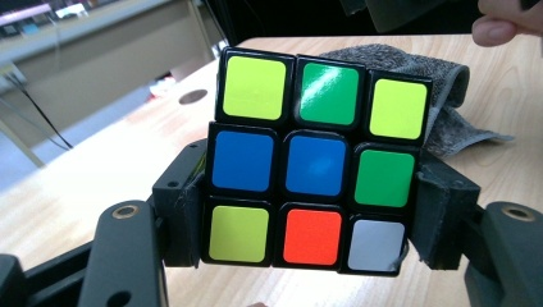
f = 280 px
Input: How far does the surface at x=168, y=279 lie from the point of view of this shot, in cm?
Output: 19.9 centimeters
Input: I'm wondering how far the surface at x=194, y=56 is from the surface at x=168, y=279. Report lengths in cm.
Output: 185.0 centimeters
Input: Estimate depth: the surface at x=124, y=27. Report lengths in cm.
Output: 145.1 centimeters
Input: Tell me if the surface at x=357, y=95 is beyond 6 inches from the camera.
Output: no
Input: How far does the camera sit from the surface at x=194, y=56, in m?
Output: 1.840 meters
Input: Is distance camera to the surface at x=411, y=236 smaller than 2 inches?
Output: no
